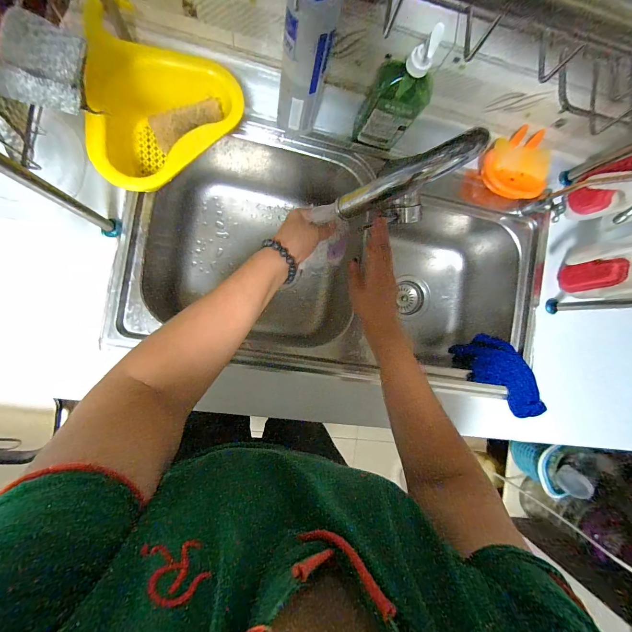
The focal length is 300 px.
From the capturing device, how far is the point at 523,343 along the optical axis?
59.9 centimetres

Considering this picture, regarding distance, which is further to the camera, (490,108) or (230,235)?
(230,235)

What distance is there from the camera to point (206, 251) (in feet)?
2.24

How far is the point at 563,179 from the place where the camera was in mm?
614

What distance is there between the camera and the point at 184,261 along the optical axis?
660 millimetres

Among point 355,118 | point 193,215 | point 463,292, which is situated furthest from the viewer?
point 463,292

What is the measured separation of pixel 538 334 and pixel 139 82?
1.26 metres

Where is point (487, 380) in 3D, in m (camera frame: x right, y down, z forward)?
(0.355, 0.133, 0.627)

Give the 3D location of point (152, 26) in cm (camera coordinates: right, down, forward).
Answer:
(-23.6, -41.7, 43.7)

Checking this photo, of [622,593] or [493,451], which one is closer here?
[622,593]

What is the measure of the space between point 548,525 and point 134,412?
1.25 metres

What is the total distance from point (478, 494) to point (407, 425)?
10.6 cm

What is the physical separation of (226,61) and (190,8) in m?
0.08

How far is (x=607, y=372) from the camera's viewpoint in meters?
0.87

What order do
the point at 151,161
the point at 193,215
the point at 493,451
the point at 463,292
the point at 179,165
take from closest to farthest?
the point at 179,165 < the point at 151,161 < the point at 193,215 < the point at 463,292 < the point at 493,451

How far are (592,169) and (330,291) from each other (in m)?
0.54

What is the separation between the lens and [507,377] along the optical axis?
0.60 m

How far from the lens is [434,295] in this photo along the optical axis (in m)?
0.77

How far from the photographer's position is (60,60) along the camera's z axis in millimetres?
288

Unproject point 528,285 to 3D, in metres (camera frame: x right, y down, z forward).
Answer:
(0.423, -0.061, 0.605)

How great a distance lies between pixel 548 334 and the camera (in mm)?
1027

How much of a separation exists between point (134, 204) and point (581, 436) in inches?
49.90

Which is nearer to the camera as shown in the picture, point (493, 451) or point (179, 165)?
point (179, 165)
